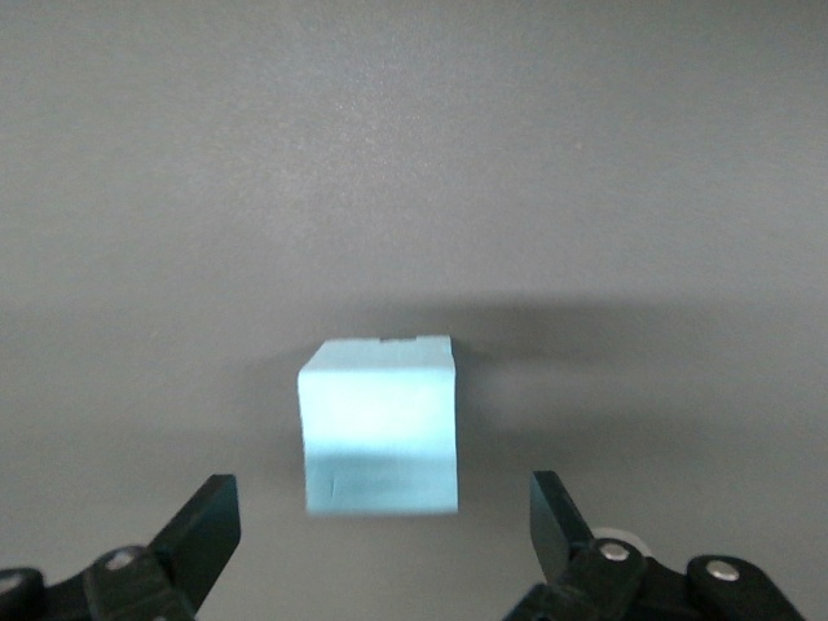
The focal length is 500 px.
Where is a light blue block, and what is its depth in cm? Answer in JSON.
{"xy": [375, 397], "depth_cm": 18.8}
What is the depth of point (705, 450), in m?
0.247
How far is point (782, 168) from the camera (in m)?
0.226
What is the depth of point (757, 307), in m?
0.236
